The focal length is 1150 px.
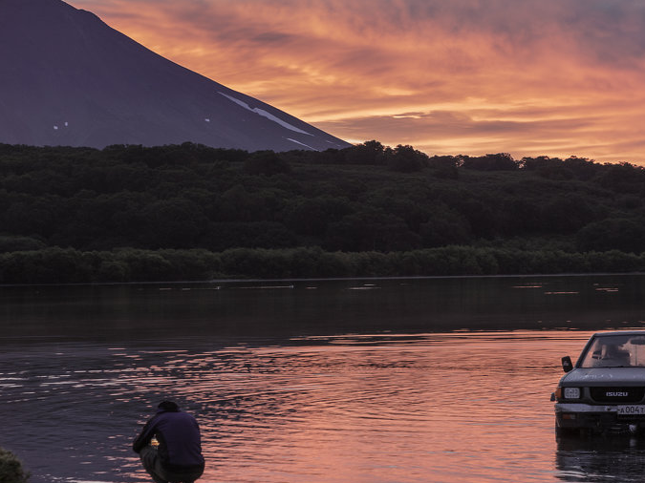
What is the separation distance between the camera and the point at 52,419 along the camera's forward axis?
66.3ft

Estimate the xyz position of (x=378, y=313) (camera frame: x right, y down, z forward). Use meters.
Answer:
(2.60, 3.35, 53.66)

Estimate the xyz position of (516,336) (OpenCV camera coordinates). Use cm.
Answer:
(641, 316, 3873)

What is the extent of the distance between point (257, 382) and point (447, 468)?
11.1 m

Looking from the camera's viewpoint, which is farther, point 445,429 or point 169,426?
point 445,429

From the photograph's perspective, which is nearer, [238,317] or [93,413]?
[93,413]

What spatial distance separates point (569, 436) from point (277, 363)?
44.4ft

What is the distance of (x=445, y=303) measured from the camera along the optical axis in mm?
64417

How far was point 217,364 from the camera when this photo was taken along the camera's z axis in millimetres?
30179

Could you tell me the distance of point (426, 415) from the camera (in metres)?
20.2

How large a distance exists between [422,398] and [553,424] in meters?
3.91

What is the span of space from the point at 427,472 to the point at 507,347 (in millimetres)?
19688

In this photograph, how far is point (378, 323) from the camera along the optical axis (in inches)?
1831

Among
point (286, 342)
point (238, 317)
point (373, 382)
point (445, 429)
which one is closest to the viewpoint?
point (445, 429)

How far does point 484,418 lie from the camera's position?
19.7 m

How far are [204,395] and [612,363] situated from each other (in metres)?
8.74

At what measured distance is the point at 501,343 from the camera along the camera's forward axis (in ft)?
118

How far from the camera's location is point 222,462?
15700 millimetres

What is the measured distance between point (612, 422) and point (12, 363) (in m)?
19.0

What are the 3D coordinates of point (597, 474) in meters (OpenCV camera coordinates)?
(3.41, 2.90, 14.58)

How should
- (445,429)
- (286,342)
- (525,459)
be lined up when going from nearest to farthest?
(525,459) → (445,429) → (286,342)

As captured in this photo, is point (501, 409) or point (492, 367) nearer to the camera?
point (501, 409)

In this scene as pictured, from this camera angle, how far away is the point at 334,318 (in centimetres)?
5045
